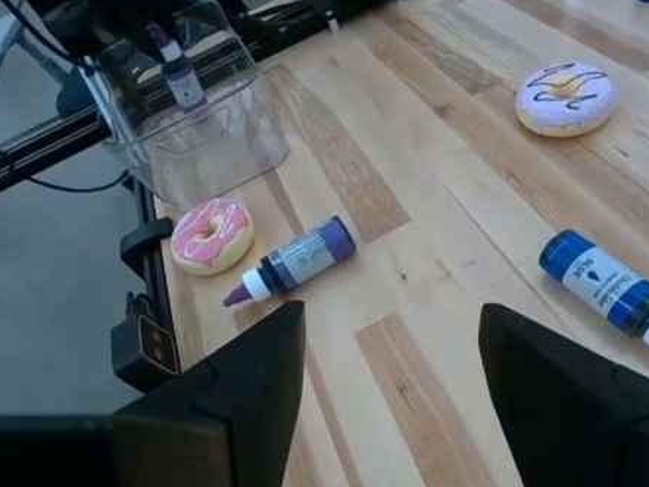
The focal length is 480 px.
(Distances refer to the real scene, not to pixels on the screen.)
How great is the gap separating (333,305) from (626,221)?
9.28 inches

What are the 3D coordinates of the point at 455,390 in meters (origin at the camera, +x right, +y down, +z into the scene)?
(0.088, 0.099, 0.315)

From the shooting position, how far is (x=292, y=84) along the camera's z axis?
629mm

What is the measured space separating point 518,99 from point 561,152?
67 mm

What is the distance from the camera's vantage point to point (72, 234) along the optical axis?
87.77 inches

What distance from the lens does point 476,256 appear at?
37.5cm

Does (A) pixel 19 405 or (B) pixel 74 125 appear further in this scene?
(A) pixel 19 405

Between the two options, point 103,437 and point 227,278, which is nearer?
point 103,437

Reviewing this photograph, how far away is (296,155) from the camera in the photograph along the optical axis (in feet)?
1.74

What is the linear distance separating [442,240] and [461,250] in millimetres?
20

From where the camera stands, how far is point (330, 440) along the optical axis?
1.061 feet

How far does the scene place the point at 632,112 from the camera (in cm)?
41.2

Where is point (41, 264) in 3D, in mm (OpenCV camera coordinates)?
(-1246, 91, 2161)

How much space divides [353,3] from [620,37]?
0.36 metres

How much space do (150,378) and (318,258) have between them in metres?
0.16

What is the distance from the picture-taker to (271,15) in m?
0.74

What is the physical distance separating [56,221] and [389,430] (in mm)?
2432

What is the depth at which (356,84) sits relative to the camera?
581 millimetres

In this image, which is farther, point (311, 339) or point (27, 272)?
point (27, 272)

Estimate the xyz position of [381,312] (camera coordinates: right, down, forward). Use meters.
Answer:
(0.045, 0.054, 0.372)

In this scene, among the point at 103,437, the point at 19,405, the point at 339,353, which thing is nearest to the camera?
the point at 103,437

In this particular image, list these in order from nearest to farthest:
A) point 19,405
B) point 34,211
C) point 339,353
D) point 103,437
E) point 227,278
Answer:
point 103,437
point 339,353
point 227,278
point 19,405
point 34,211

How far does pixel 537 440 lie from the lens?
3.09 inches
